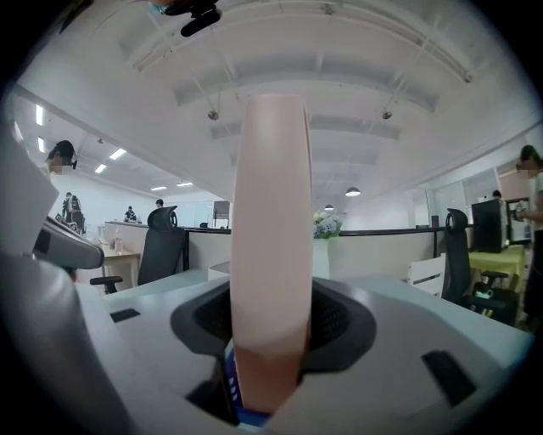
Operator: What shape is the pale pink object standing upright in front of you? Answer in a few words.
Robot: A tall, narrow box shape
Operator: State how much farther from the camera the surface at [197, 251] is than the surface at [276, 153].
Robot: Looks like 0.65m.
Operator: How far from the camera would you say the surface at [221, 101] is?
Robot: Roughly 2.04m.
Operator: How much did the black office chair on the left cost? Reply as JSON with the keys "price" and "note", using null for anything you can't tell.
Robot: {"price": null, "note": "The photo doesn't show what the chair cost, so I can't tell."}
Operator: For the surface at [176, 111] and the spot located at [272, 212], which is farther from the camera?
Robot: That's the surface at [176, 111].
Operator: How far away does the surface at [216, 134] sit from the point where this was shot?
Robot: Somewhere near 3.22m.
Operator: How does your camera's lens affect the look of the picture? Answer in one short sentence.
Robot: The wide fisheye lens bends straight lines and leaves the corners dark.
